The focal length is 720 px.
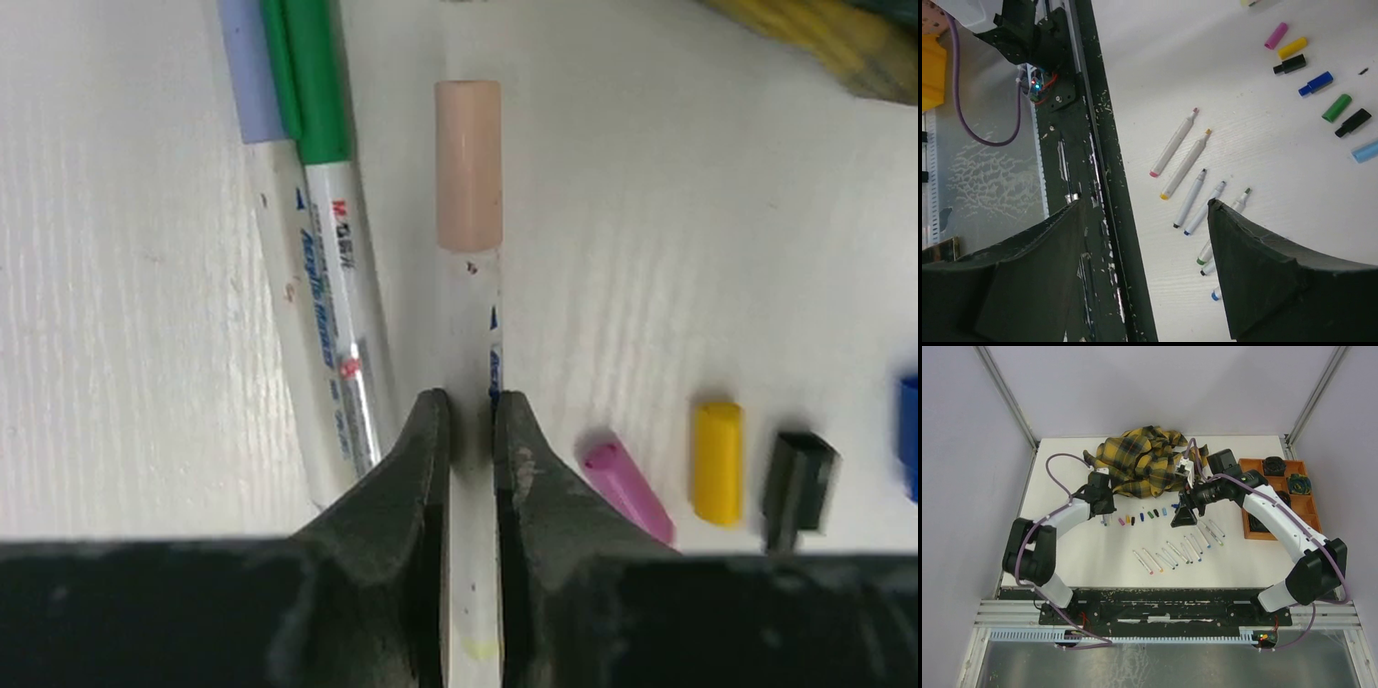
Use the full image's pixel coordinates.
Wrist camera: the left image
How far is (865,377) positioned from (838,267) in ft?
0.102

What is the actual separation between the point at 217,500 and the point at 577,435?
0.093 m

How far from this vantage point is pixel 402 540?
78 millimetres

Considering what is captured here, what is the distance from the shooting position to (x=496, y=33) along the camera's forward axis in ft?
0.502

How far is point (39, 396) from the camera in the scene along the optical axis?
0.572 ft

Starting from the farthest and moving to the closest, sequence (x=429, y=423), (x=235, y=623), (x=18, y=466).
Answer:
(x=18, y=466) → (x=429, y=423) → (x=235, y=623)

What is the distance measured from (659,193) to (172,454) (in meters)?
0.134

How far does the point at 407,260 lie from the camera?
0.167m

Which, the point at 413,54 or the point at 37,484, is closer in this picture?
the point at 413,54

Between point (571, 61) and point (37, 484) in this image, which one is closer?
point (571, 61)

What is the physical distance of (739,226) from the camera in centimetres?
16.7

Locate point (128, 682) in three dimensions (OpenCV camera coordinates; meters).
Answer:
(-0.014, 0.015, 0.032)

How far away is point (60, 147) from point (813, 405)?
19.1 centimetres

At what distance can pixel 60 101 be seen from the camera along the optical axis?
155 millimetres

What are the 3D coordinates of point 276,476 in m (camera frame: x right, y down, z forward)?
(-0.046, 0.033, 0.183)

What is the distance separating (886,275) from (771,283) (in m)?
0.029

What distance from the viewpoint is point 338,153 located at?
152 millimetres

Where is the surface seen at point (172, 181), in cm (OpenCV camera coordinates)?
(-6.4, -3.6, 16.1)

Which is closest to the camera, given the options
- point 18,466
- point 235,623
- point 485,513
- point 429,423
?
point 235,623

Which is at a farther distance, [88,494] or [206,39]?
[88,494]

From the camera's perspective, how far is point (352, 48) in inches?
6.03

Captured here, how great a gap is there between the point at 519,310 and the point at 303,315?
0.167 feet

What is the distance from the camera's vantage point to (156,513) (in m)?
0.185
